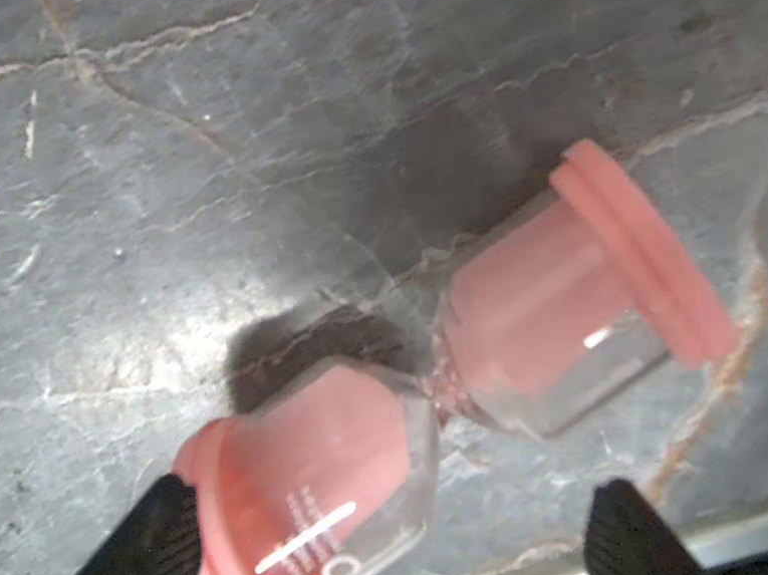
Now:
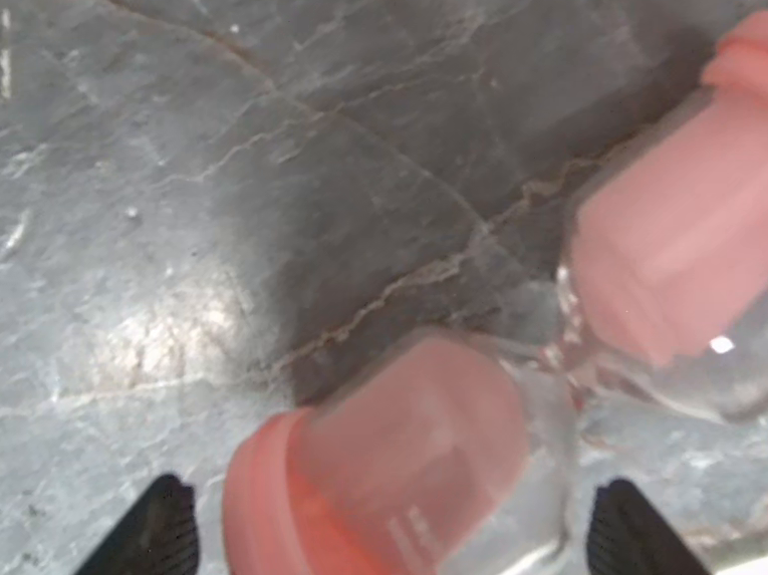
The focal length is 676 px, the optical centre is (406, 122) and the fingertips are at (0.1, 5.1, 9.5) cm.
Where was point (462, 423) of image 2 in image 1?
[355, 436]
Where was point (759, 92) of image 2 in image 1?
[569, 203]
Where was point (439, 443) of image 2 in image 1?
[337, 450]
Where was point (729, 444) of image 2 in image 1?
[582, 468]
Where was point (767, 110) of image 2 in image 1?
[576, 216]
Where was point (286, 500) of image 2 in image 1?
[217, 489]
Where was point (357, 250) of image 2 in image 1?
[292, 293]
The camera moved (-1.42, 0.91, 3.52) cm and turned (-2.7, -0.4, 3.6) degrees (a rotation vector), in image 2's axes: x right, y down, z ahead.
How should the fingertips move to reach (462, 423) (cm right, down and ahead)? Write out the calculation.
Match in image 1: (355, 436)
Lens distortion: small
Without the rotation = (355, 436) rotated by (2.7, 0.4, -3.6) degrees = (379, 400)
Shift in x = 379 - 462 = -83 px
Pixels from centre = 379 - 406 = -27 px
Depth = (focal length * move right - pixels from centre * move ahead) / shift = (676 * (-1.42) - (-27) * 3.52) / (-83) = (-959.92 - (-95.04)) / (-83) = -864.88 / (-83) = 10.4 cm
Right of the camera: about 0.9 cm
Down from the camera: about 4.3 cm
From the fingertips = (right, down, depth) - fingertips = (0.9, 4.3, 10.4) - (0.1, 5.1, 9.5) = (0.8, -0.8, 0.9) cm
Between the fingers? maybe
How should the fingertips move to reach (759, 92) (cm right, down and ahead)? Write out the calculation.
Match in image 1: (569, 203)
Lens distortion: small
Without the rotation = (569, 203) rotated by (2.7, 0.4, -3.6) degrees = (577, 160)
Shift in x = 577 - 759 = -182 px
Pixels from centre = 577 - 406 = 171 px
Depth = (focal length * move right - pixels from centre * move ahead) / shift = (676 * (-1.42) - 171 * 3.52) / (-182) = (-959.92 - 601.92) / (-182) = -1561.84 / (-182) = 8.6 cm
Right of the camera = (x - centre x) * depth / focal length = (759 - 406) * 8.6 / 676 = 4.5 cm
Down from the camera = (y - centre y) * depth / focal length = (92 - 122) * 8.6 / 676 = -0.4 cm
From the fingertips = (right, down, depth) - fingertips = (4.5, -0.4, 8.6) - (0.1, 5.1, 9.5) = (4.4, -5.5, -0.9) cm
Between the fingers? no
